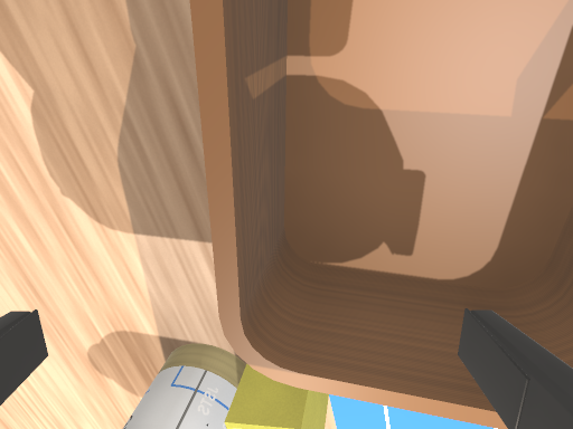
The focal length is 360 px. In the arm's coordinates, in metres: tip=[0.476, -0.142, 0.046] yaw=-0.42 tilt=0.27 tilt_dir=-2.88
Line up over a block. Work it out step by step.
Block: pixel (274, 404)
Where the gripper would land: (292, 231)
Error right in the picture ≈ 0.001 m
Error up in the picture ≈ -0.058 m
Picture right, in the arm's axes = (cos(yaw), sin(yaw)) = (cos(-0.42), sin(-0.42)) = (0.913, -0.408)
Picture up, in the arm's axes = (-sin(yaw), cos(yaw)) = (0.408, 0.913)
Move = error right × picture right + error up × picture up = 0.001 × (0.913, -0.408) + (-0.058) × (0.408, 0.913) = (-0.023, -0.053) m
New position = tip + move = (0.476, -0.142) + (-0.023, -0.053) = (0.453, -0.195) m
Distance to move = √((-0.023)² + (-0.053)²) = 0.058 m
Lined up already (within 0.02 m)? 0.058 ≥ 0.02, so no
